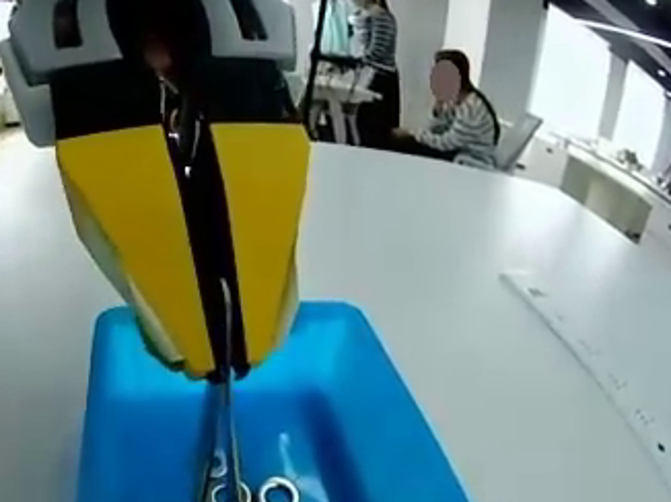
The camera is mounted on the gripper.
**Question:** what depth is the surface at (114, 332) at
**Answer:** Approx. 160 millimetres.

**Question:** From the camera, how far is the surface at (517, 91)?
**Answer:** Approx. 4006 millimetres.

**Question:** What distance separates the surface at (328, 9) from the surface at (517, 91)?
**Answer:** Approx. 3017 millimetres.

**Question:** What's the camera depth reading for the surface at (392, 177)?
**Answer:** Approx. 652 millimetres.

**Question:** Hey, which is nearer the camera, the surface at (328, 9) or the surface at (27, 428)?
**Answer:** The surface at (27, 428).

